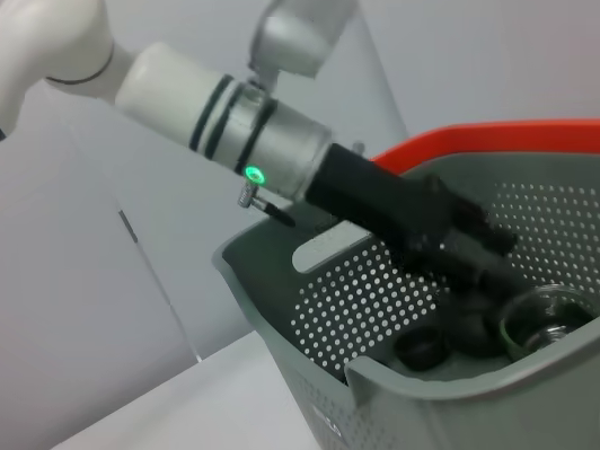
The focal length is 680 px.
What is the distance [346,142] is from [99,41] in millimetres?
464

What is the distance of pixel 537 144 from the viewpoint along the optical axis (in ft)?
1.719

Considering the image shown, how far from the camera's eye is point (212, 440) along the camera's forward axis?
0.680 meters

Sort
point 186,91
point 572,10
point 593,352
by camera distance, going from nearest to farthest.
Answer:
1. point 593,352
2. point 186,91
3. point 572,10

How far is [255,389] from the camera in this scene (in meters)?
0.734

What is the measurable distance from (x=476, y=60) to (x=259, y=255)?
0.288m

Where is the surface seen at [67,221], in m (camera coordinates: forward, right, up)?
(0.795, -0.272, 0.004)

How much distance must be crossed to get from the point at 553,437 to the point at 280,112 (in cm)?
26.2

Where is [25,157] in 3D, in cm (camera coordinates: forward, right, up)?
(76.4, -30.8, 7.6)

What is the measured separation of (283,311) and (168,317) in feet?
0.995

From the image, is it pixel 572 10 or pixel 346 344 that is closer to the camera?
pixel 572 10

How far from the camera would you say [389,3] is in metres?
0.750

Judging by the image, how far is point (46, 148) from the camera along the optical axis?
0.768 m

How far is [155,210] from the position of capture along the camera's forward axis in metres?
0.822

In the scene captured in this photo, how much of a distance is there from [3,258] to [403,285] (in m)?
0.459

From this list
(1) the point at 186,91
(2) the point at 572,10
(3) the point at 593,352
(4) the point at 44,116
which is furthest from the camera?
(4) the point at 44,116

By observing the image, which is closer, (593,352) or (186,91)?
(593,352)

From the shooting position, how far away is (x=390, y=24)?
30.25 inches

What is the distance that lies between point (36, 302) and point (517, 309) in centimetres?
54.7

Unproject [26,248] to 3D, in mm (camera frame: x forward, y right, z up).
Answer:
(788, -316, -27)

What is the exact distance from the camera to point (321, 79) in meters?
0.837

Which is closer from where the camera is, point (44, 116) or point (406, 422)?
point (406, 422)

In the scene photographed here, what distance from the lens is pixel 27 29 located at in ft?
1.390
